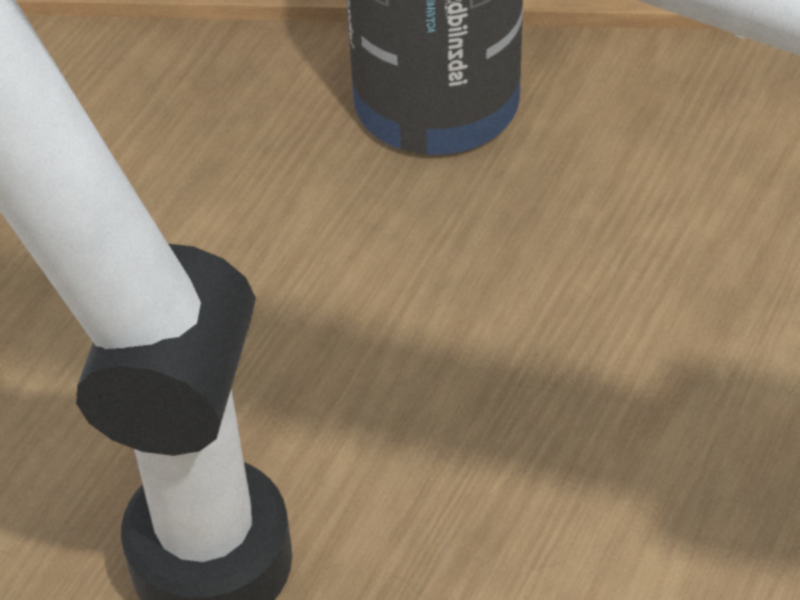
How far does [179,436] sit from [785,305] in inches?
13.13

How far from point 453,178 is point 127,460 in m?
0.224

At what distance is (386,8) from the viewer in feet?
2.742

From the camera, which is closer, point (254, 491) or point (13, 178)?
point (13, 178)

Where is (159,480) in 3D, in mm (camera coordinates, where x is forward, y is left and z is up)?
(679, 91, -69)

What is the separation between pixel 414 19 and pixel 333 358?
6.39 inches

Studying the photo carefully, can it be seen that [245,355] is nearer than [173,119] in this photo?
Yes

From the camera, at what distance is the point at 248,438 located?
800mm

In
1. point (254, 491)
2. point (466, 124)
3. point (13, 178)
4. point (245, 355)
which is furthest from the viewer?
point (466, 124)

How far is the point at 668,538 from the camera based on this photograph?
0.761 meters

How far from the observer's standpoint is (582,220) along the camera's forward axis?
2.881 ft

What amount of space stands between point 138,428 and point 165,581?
103mm

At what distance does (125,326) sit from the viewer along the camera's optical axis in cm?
60.7

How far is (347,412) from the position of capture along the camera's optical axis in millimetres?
808

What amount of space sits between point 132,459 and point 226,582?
4.08 inches

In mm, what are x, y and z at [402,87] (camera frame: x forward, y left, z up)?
(870, -1, 103)

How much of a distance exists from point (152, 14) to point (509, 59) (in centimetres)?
21.9

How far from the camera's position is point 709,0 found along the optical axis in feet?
1.454

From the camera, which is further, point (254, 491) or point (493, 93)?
point (493, 93)

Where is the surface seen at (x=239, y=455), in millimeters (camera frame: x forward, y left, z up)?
(691, 62, -60)

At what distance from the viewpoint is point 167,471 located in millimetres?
671

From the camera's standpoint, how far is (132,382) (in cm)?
61.5

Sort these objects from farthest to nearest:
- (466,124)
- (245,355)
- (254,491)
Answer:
(466,124), (245,355), (254,491)
